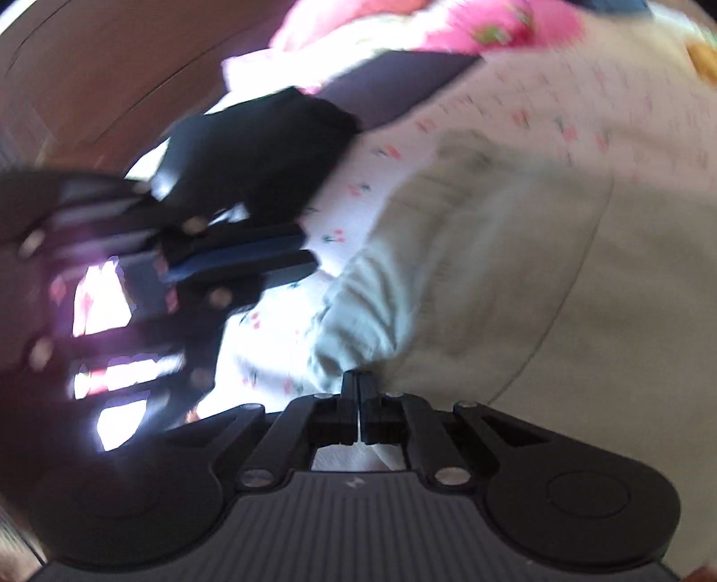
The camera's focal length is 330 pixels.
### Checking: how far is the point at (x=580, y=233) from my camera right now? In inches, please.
5.7 inches from the camera.

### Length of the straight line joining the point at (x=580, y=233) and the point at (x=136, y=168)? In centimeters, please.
It comes to 58.9 centimeters.

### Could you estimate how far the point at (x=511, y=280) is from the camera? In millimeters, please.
Looks like 148 millimeters.

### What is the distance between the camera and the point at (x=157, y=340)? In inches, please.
Approximately 3.6 inches.

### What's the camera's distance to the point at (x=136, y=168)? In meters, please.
Approximately 0.434 meters.

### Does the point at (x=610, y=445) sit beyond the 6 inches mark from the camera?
No

